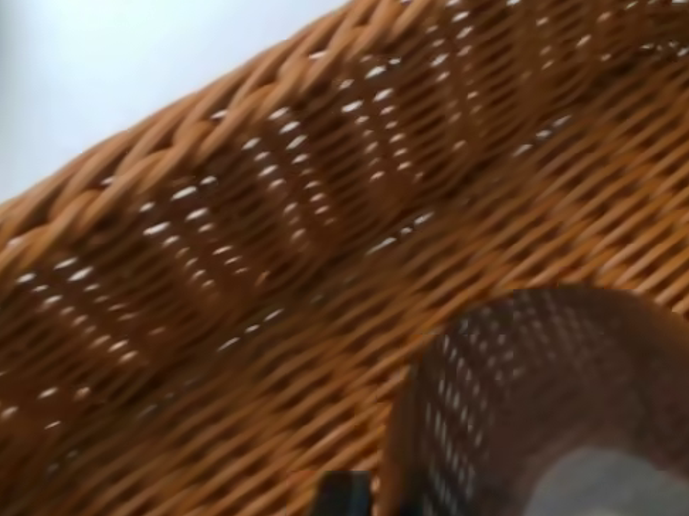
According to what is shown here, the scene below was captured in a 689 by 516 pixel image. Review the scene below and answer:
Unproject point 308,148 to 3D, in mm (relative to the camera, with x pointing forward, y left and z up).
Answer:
(180, 8, 23)

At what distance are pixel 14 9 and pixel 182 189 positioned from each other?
109 millimetres

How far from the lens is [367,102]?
0.605ft

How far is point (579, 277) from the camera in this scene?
8.75 inches

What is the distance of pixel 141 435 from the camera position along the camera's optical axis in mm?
208

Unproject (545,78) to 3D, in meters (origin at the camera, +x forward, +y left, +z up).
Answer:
(0.221, -0.052, 0.046)

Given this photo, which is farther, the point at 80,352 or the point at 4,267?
the point at 80,352

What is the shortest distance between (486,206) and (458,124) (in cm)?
2.7

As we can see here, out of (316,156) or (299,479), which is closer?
(316,156)

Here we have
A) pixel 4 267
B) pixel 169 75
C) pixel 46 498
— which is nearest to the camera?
pixel 4 267

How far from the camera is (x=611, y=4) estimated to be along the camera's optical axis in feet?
0.723

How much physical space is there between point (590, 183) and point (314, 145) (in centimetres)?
8.7

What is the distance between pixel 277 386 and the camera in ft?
0.703

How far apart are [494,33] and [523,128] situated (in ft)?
0.124

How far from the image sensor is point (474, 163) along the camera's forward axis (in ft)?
0.737

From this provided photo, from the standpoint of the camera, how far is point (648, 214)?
8.96 inches

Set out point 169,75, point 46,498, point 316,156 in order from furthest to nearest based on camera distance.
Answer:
1. point 169,75
2. point 46,498
3. point 316,156

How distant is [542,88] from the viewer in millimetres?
223

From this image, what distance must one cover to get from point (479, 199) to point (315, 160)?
59mm

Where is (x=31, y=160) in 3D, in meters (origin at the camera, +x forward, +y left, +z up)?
(0.233, 0.083, 0.026)

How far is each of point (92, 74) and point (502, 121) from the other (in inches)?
4.43

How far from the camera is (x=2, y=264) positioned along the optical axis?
0.157 m

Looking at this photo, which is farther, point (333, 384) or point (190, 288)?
point (333, 384)
